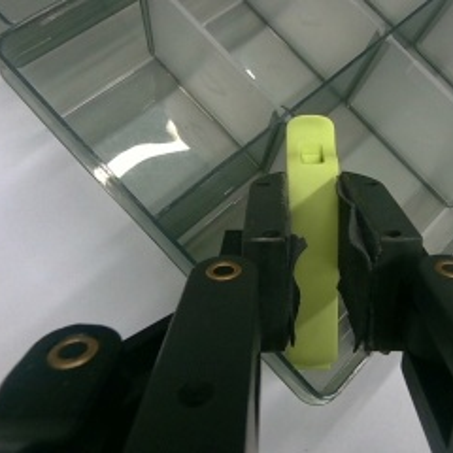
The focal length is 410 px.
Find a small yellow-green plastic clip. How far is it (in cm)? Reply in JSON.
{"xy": [314, 168], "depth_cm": 9.5}
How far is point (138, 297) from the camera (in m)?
0.139
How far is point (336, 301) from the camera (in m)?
0.099
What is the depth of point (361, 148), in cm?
17.1
